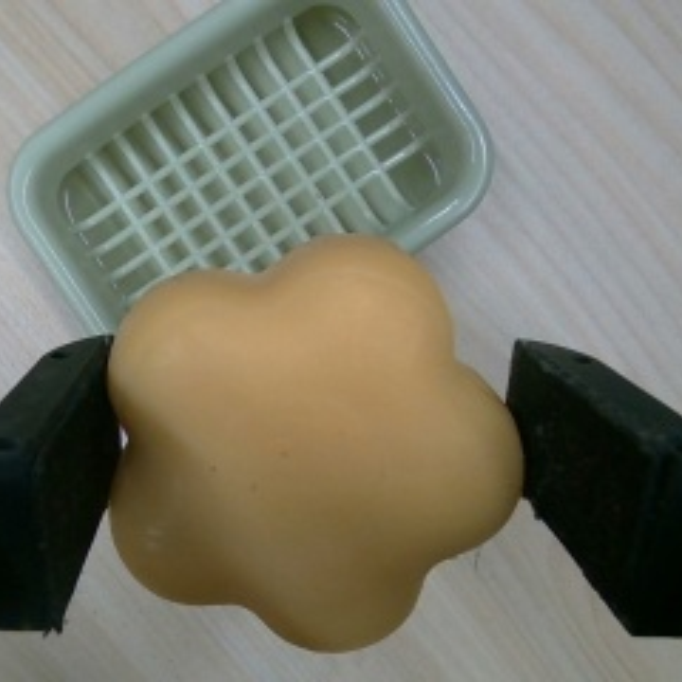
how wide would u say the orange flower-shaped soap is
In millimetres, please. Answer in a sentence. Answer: From the image, the width of the orange flower-shaped soap is estimated at 54 millimetres.
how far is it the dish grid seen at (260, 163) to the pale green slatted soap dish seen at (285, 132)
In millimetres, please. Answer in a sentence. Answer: Measured in 3D, the distance from the dish grid seen at (260, 163) to the pale green slatted soap dish seen at (285, 132) is 12 millimetres.
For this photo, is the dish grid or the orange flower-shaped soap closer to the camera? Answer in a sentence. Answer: Of the dish grid and the orange flower-shaped soap, the one in front from the camera's view is the orange flower-shaped soap.
